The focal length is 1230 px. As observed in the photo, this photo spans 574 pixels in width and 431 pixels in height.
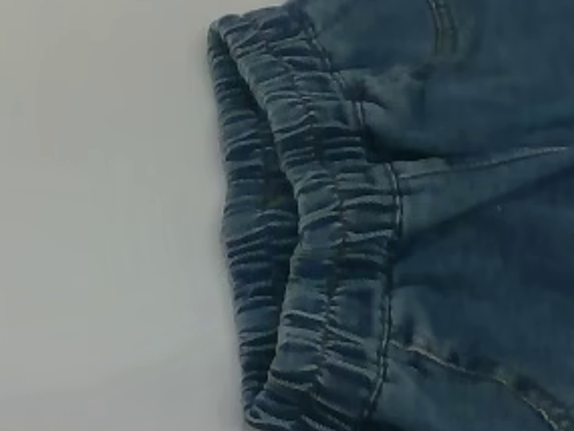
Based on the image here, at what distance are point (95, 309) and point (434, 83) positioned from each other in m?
0.17

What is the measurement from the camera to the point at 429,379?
1.478 ft

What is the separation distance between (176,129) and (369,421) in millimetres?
161

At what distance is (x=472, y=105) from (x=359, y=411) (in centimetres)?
15.0

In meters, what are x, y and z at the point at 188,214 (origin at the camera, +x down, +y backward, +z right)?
(0.000, -0.504, -0.040)

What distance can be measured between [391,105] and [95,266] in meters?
0.14

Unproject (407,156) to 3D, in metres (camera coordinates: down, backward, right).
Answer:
(-0.025, -0.509, 0.050)

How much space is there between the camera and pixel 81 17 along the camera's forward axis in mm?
572

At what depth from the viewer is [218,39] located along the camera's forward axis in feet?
1.83

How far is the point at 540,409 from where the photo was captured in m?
0.45

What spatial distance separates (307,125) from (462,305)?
104 millimetres

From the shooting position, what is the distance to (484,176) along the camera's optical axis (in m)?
0.50

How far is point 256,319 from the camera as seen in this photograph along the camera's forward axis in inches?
18.51

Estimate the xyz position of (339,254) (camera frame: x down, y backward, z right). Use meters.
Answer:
(0.015, -0.478, 0.020)

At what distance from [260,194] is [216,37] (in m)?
0.09

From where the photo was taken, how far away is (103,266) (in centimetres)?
48.9

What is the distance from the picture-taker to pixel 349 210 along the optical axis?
48.8 centimetres

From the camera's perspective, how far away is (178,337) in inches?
18.49
